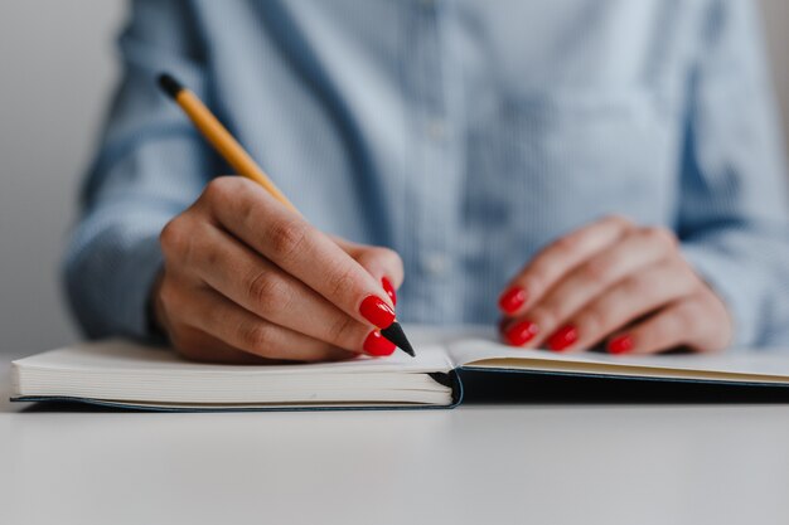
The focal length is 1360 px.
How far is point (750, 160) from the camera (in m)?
0.693
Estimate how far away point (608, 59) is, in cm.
68.2
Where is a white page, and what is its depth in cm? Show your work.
Position in the image: (230, 382)
Edge pixels: (14, 374), (449, 389)
Apparent size = sqrt((449 - 14)^2 + (389 - 374)^2) = 435 px
True size: about 13.4 cm
Distance from the camera = focal length * true size / apparent size = 1360 * 13.4 / 435 = 41.9 cm
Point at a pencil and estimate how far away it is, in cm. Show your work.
Position in the image: (245, 166)
Edge pixels: (164, 73), (414, 355)
Apparent size = sqrt((414 - 164)^2 + (355 - 73)^2) = 377 px
True size: about 13.6 cm
Distance from the camera = focal length * true size / apparent size = 1360 * 13.6 / 377 = 49.1 cm
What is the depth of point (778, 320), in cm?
61.3
